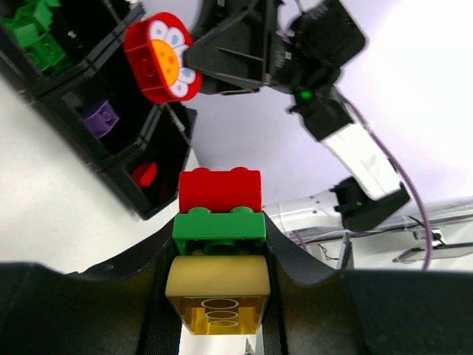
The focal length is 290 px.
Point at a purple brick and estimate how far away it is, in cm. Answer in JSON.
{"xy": [101, 117], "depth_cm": 40.7}
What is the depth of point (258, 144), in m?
0.841
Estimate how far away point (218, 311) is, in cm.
10.0
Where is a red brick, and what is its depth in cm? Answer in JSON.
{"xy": [144, 174], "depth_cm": 49.5}
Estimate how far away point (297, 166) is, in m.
0.860
